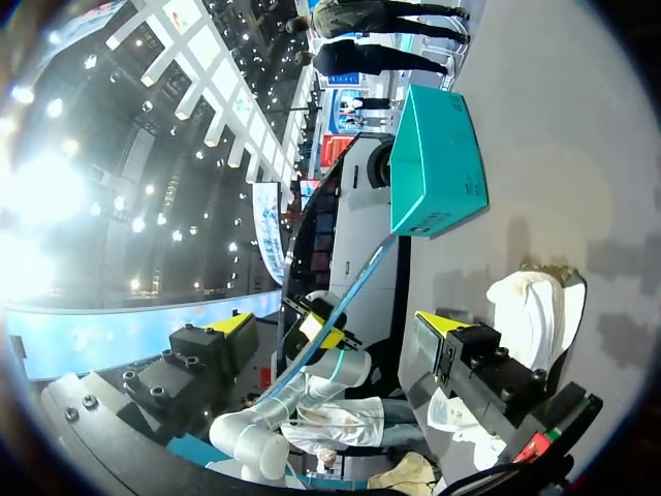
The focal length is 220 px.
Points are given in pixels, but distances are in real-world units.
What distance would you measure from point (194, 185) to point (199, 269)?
8.065 ft

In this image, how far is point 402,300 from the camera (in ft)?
8.487

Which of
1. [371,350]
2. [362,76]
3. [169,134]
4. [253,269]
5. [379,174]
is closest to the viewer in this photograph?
[371,350]

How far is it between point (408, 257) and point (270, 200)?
5764 millimetres

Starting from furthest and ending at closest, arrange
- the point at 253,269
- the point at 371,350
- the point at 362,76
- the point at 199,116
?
the point at 253,269 > the point at 362,76 > the point at 199,116 > the point at 371,350

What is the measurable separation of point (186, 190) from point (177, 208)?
0.579m

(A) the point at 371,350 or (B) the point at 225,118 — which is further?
(B) the point at 225,118

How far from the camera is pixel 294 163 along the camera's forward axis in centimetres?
758.6

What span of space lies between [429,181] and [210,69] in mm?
7483

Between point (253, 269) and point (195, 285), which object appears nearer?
point (195, 285)

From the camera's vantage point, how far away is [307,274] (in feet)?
9.169

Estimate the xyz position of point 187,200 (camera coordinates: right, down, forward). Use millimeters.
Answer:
(-4130, -1040, 5069)

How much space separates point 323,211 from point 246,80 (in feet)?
23.181

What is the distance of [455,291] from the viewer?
0.465 meters

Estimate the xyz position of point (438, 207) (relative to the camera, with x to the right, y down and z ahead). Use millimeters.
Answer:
(202, -61, 394)

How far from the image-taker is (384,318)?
2.527 m

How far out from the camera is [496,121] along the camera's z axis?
11.06 inches

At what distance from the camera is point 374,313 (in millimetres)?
2528

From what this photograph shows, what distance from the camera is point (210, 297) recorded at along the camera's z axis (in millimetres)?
5938

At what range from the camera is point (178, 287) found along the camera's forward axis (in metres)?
4.837

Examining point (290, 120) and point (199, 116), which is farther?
point (290, 120)

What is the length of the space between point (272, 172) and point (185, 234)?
3.863 metres

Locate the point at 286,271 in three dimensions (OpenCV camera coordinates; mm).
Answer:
(-622, 421, 2736)
